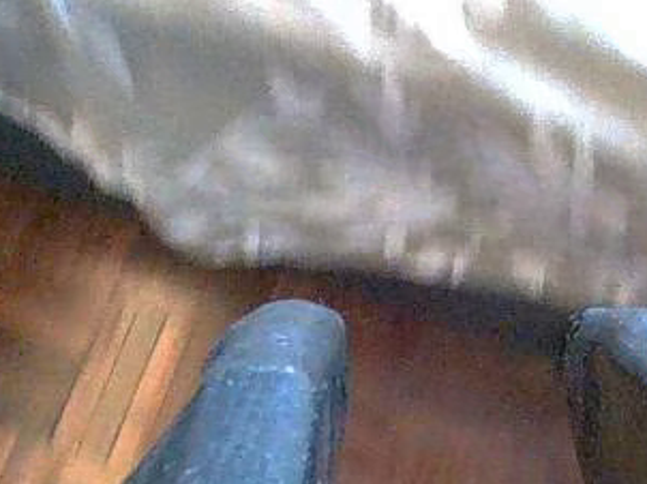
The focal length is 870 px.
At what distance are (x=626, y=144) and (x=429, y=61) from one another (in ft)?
0.250

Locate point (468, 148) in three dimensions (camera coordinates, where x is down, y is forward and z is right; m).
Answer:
(-0.034, 0.316, 0.053)

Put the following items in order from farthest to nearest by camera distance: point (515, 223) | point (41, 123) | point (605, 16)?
1. point (41, 123)
2. point (515, 223)
3. point (605, 16)

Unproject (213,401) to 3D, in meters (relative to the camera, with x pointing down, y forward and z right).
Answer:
(0.013, 0.070, -0.009)

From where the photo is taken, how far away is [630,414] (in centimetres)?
7.8

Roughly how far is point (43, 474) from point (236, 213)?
44.8cm

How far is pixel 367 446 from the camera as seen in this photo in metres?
0.717

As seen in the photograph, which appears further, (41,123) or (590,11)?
(41,123)

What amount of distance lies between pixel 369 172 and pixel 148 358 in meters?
0.481

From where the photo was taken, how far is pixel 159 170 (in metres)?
0.403

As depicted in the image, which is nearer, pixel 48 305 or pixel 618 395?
pixel 618 395

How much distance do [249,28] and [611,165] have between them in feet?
0.466

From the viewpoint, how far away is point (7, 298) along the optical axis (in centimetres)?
83.5

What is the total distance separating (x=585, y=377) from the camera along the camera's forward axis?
9.4 cm

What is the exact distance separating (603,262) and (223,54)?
165 mm

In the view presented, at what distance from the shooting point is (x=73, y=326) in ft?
2.643

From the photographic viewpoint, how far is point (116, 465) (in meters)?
0.752

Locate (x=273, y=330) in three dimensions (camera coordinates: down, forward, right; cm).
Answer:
(0.9, 8.4, -0.5)

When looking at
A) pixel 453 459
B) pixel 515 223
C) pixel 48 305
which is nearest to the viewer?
pixel 515 223

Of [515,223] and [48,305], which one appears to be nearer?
[515,223]

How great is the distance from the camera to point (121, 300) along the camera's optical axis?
0.802 m

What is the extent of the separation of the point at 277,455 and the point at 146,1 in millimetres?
301

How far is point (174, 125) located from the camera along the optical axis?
14.54 inches
